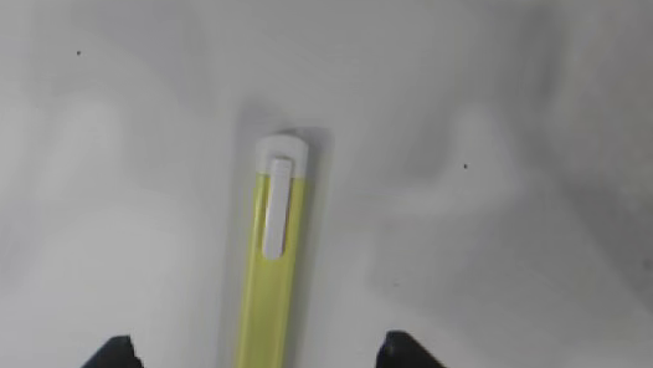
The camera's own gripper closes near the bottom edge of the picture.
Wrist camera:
<question>Please tell me the depth of the yellow utility knife seen at (267, 347) as seen from the camera. I need it in m. Reply in plain English.</question>
<answer>Roughly 0.186 m from the viewpoint.</answer>
<question>Exercise: find the lateral displacement from the fingertips to the yellow utility knife seen at (267, 347). I need it in m. Reply in plain English.</question>
<answer>About 0.005 m right, I think.</answer>
